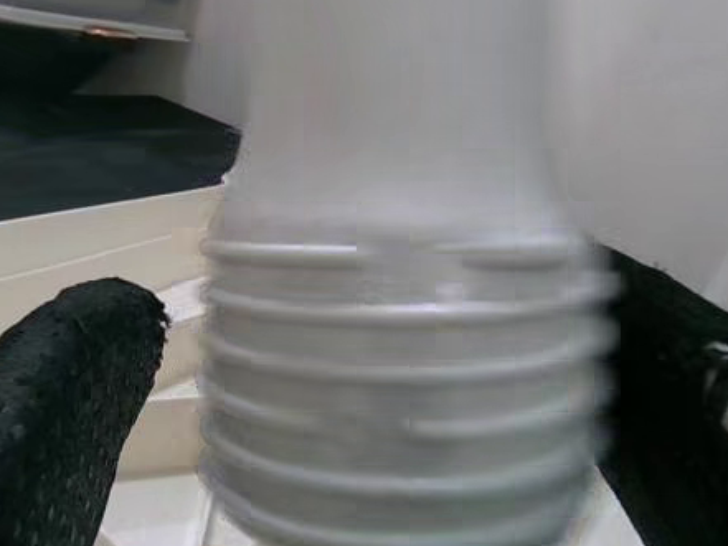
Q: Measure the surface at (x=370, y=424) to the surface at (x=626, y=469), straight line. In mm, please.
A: 31 mm
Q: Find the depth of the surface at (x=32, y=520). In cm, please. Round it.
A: 6 cm
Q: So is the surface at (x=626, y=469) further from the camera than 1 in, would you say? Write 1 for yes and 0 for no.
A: 1
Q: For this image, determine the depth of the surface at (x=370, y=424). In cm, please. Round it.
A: 7 cm
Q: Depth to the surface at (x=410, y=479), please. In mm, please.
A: 72 mm
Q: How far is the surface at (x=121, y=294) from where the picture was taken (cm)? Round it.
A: 9 cm
